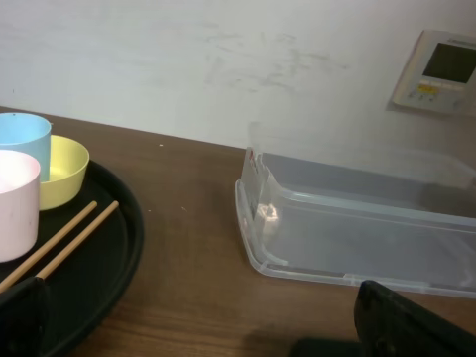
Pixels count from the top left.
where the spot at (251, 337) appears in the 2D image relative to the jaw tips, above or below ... below
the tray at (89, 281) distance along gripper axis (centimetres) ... 15
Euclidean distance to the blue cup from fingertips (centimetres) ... 35
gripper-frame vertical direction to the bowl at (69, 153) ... down
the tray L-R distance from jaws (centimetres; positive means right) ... -10
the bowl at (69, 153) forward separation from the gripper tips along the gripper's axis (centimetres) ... 32
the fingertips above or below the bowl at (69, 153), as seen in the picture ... below
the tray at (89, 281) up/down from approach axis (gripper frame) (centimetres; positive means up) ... -14
